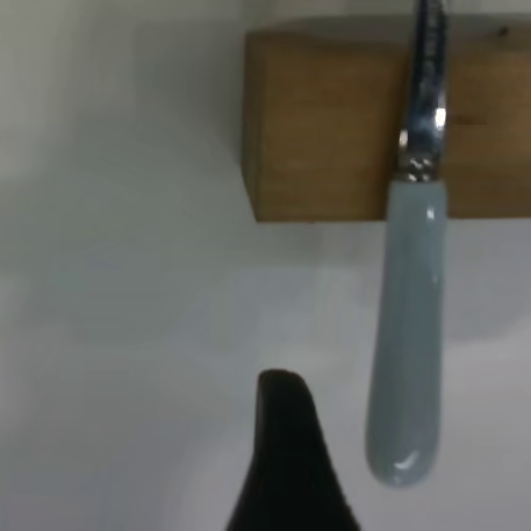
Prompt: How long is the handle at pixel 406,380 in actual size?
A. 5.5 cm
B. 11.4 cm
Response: A. 5.5 cm

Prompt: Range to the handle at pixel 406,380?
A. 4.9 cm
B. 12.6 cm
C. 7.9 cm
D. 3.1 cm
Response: B. 12.6 cm

